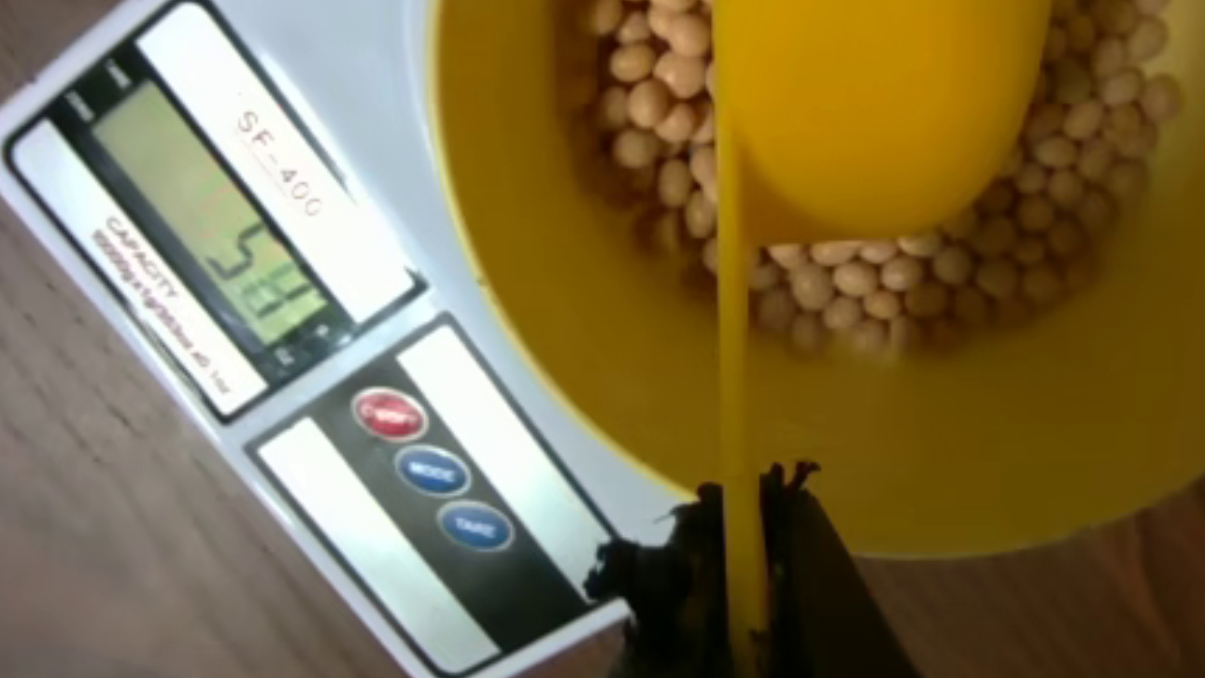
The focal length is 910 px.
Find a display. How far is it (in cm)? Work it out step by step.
Position in the image: (205, 208)
Edge pixels: (121, 103), (296, 325)
Size in the image = √((296 - 121)² + (325 - 103)²) = 283 px
Physical size ≈ 5.2 cm
Depth = focal length × physical size / size in the image = 910 × 5.2 / 283 = 16.7 cm
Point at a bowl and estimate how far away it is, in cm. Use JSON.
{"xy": [996, 444], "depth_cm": 13.0}
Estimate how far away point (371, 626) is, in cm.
19.4
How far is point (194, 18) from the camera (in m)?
0.161
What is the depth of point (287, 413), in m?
0.181
